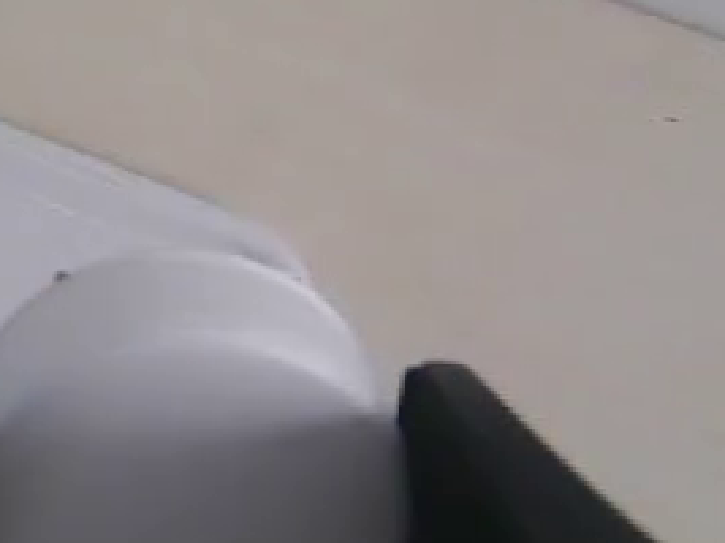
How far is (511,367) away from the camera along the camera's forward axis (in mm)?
350

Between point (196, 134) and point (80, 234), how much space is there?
0.04 meters

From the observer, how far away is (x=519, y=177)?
1.203 ft

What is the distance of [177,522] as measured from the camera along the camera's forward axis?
10.1 cm

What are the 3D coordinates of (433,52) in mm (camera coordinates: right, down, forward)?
(20, -61, 377)

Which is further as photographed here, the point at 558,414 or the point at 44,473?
the point at 558,414

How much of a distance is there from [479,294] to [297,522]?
0.27 meters

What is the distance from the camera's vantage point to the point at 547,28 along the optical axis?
38.2 centimetres

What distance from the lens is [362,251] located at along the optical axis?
1.171 ft

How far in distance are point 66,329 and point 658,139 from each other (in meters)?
0.29

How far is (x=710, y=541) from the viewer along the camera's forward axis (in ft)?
1.11

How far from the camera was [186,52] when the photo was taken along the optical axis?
0.37 m

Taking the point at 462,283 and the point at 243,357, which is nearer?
the point at 243,357

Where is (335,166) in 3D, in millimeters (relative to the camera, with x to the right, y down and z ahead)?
(-7, -28, 364)

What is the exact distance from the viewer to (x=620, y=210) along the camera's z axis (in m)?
0.37

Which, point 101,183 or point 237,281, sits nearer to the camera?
point 237,281

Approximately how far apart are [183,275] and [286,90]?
261 millimetres

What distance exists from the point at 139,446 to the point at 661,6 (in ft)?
1.02

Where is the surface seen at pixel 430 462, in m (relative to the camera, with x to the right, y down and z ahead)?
(0.005, 0.015, 0.109)

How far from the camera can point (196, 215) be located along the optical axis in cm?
35.2

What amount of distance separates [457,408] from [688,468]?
0.25 m
